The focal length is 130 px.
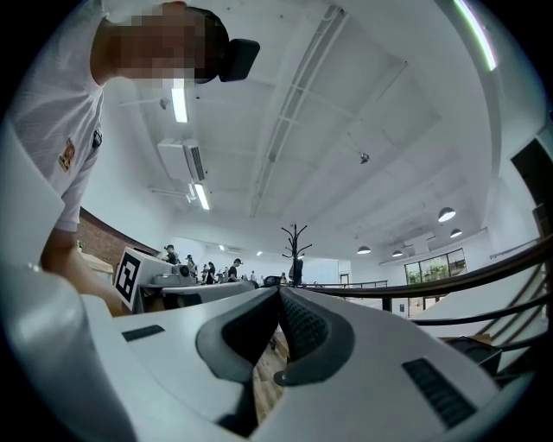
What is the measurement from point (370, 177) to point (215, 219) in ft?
21.678

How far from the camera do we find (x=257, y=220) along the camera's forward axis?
6.295 meters

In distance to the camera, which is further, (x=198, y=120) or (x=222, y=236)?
(x=222, y=236)

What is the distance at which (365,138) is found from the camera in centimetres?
263.8

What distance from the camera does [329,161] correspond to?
11.291 feet

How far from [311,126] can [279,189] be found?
7.951ft

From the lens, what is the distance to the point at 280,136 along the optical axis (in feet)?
9.251

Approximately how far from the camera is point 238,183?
434.5 centimetres

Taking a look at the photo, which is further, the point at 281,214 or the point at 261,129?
the point at 281,214

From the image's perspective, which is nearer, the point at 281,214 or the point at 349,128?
the point at 349,128

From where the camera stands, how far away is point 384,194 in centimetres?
419.3

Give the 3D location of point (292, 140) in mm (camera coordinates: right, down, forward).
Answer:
(366, -2146, 3003)

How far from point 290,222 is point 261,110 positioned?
507.4 centimetres

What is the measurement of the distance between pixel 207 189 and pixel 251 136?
287.1 cm

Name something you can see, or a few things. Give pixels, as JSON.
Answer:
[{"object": "coat stand", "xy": [294, 243]}]

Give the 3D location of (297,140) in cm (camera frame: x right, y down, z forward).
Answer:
(49.7, -214.2, 298.8)

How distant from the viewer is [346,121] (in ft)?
7.777

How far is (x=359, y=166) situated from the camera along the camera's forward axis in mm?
3436
